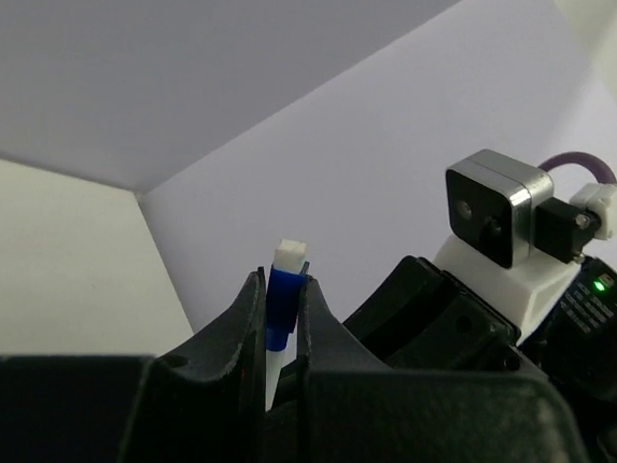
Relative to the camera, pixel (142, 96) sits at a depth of 618 millimeters.
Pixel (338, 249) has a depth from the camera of 812 millimeters.
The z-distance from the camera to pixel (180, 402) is 38 millimeters.
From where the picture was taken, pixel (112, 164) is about 744 millimeters away.
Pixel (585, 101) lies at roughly 740 millimeters from the camera.
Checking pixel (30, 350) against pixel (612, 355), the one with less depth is pixel (612, 355).
